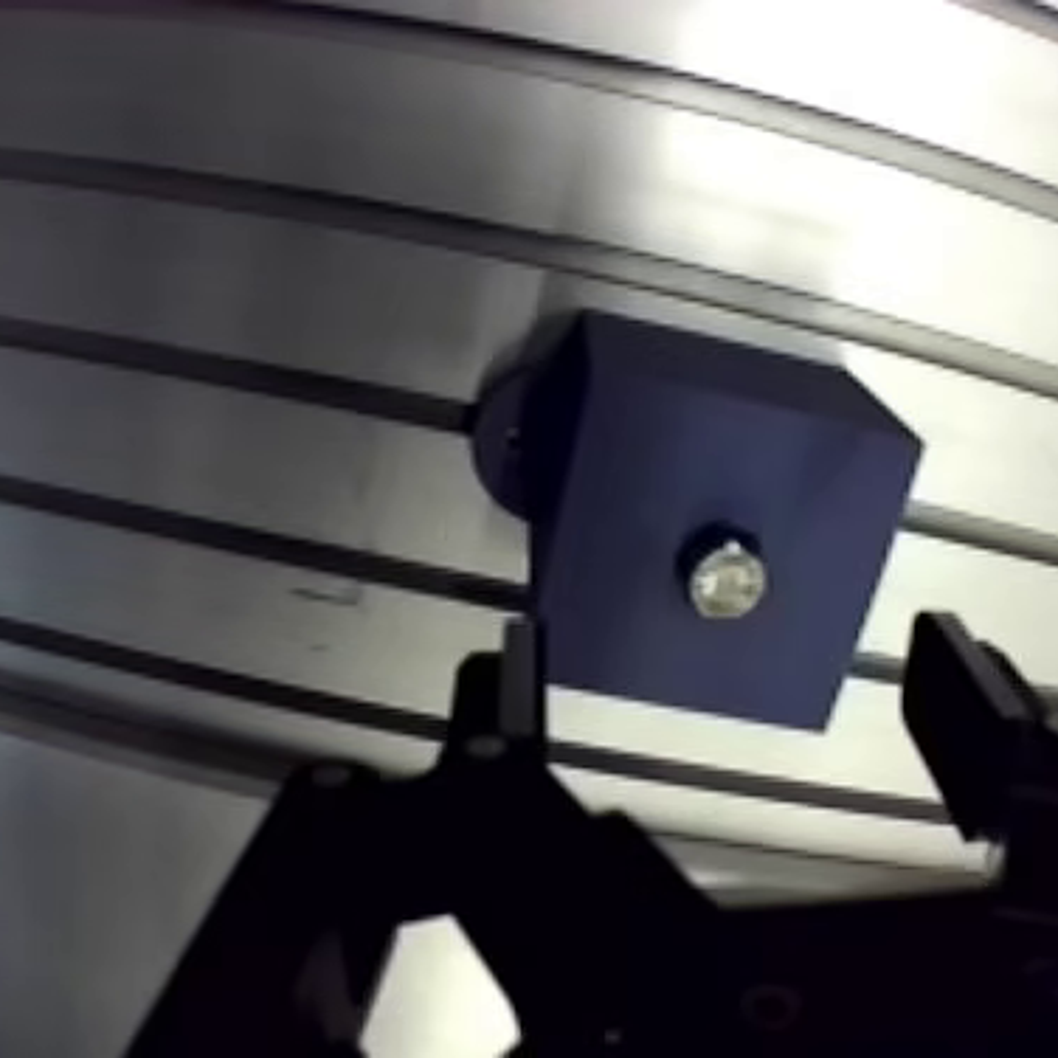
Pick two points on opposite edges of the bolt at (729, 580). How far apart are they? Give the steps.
True size ≈ 1.7 cm
Edges: (697, 613), (755, 555)
Size in the image = √((755 − 697)² + (613 − 555)²) = 82 px
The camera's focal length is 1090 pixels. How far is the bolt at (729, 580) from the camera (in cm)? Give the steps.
Distance = focal length × true size / size in the image = 1090 × 1.7 / 82 = 22.6 cm
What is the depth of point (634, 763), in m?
0.342
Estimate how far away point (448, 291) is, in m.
0.281
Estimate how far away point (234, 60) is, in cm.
25.7
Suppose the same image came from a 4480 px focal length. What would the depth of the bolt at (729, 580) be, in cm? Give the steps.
Distance = focal length × true size / size in the image = 4480 × 1.7 / 82 = 92.9 cm
